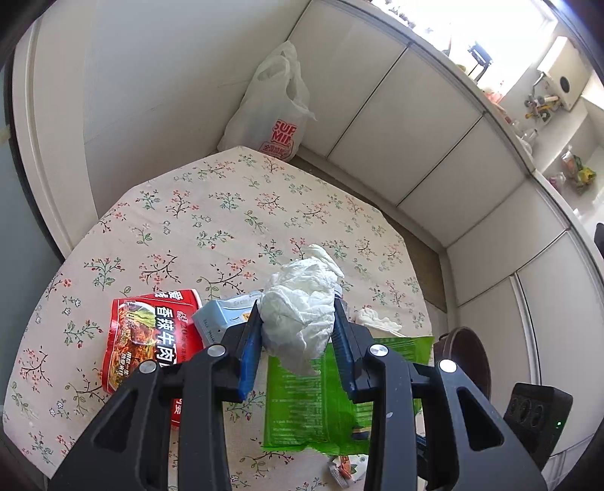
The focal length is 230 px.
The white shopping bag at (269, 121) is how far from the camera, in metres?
0.695
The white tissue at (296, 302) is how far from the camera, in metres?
0.098
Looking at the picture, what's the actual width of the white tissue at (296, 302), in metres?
0.033
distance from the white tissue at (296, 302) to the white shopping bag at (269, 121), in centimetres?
75.7
